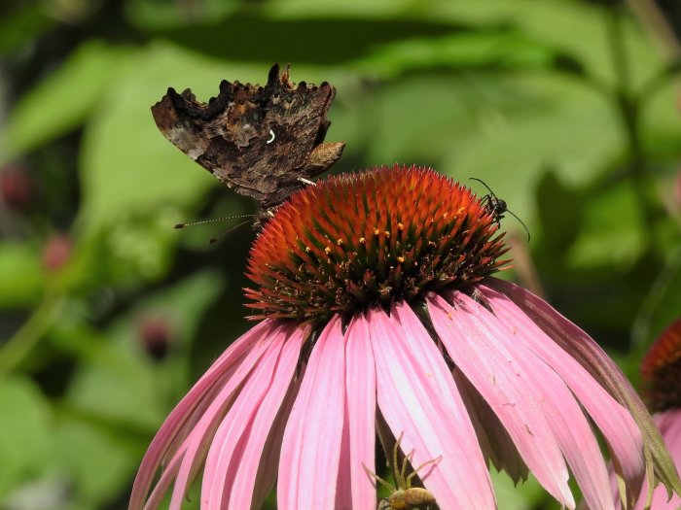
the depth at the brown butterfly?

approximately 0.214 metres

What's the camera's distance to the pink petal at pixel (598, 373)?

approximately 0.185 metres

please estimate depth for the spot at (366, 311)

approximately 0.196 metres

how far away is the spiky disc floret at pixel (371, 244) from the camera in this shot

approximately 0.202 metres

